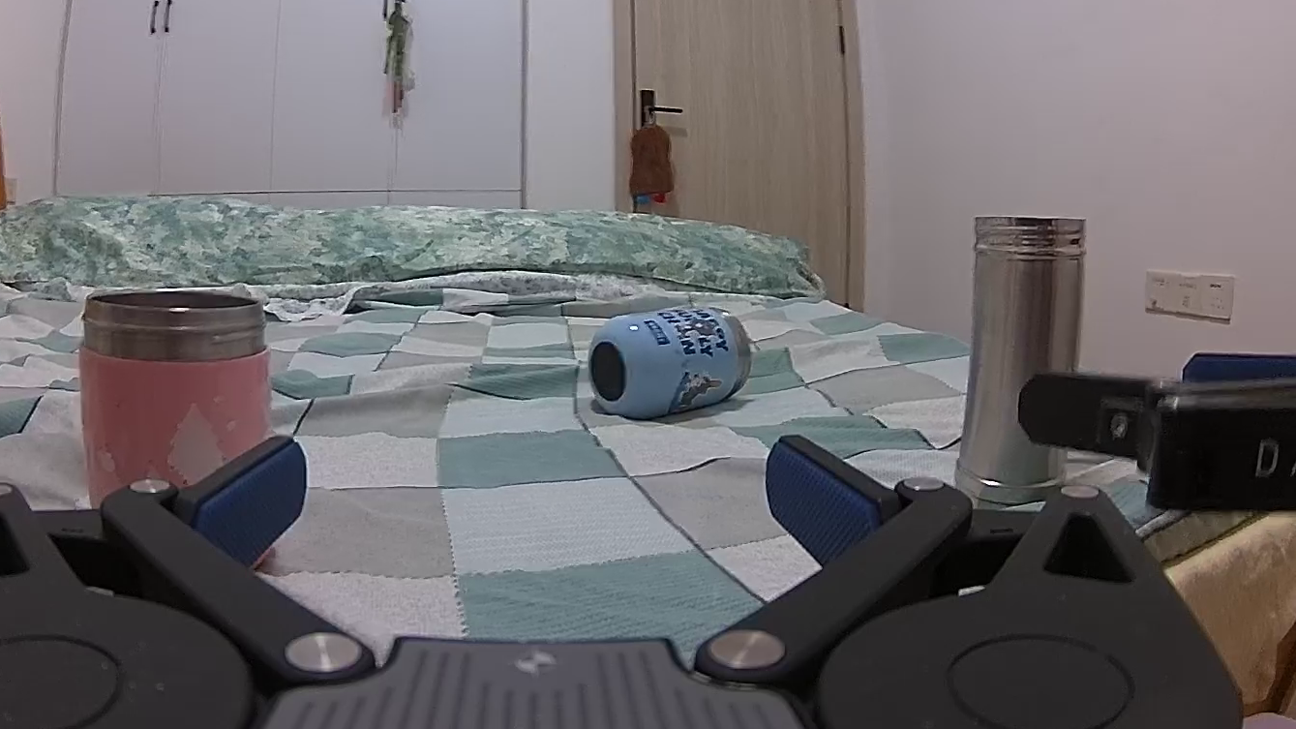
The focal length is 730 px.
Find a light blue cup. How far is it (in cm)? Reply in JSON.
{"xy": [670, 363], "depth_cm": 52.3}
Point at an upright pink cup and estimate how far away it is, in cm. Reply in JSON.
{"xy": [174, 392], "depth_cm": 23.3}
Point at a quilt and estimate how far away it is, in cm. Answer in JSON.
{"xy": [348, 242], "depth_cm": 118.5}
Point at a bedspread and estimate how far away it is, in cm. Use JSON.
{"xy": [523, 470], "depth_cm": 40.4}
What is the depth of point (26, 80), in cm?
197.4
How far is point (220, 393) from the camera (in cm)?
24.5
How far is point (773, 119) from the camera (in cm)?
240.6
